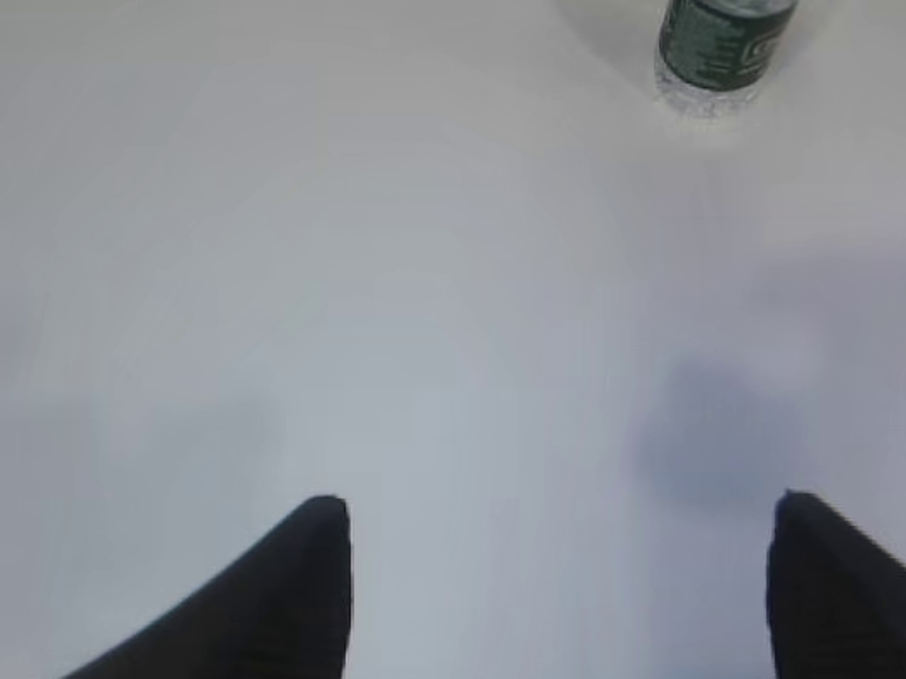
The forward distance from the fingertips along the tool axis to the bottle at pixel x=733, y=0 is 30 centimetres.
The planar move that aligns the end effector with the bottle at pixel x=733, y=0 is 8 centimetres right and 8 centimetres up.
